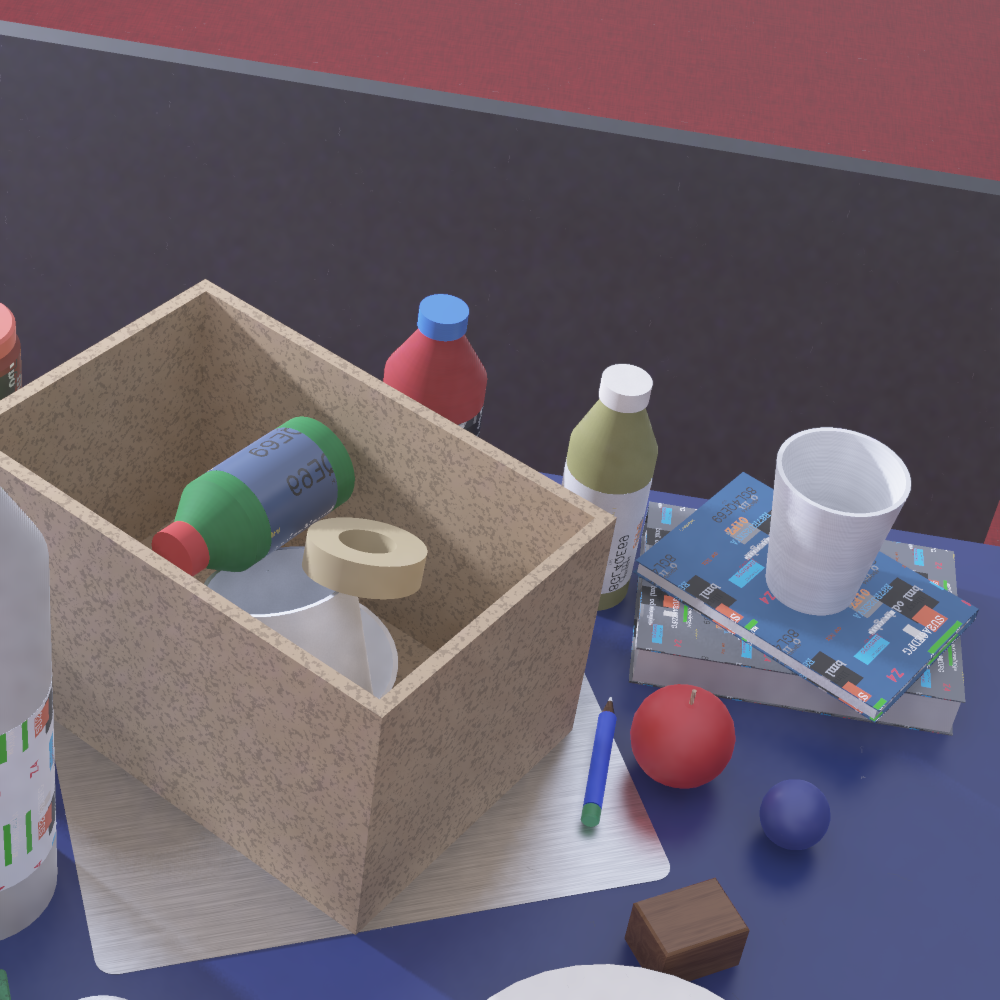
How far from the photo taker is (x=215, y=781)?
3.757 ft

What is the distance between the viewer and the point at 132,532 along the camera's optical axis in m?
1.322

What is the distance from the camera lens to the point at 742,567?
132.8 cm

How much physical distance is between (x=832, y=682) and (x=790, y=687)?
34 millimetres

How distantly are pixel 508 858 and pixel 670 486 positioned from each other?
0.647 meters

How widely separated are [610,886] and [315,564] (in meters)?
0.243

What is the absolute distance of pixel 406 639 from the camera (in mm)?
1299

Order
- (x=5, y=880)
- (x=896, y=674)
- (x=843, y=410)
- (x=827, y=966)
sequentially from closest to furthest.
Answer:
(x=5, y=880)
(x=827, y=966)
(x=896, y=674)
(x=843, y=410)

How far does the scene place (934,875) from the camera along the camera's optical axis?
1214 mm

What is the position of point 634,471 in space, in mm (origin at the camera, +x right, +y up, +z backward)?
(80, 17, -1269)

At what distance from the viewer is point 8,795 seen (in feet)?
3.402

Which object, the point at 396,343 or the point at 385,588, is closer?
the point at 385,588

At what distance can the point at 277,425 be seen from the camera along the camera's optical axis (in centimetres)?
128.0

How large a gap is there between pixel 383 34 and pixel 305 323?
1523mm

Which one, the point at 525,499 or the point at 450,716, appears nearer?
the point at 450,716

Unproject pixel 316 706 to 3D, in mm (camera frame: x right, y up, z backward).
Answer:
(-90, -102, -1051)

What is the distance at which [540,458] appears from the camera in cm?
177.7

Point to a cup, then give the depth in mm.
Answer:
(824, 539), 1252 mm

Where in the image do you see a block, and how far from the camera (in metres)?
(687, 931), 1.121 metres
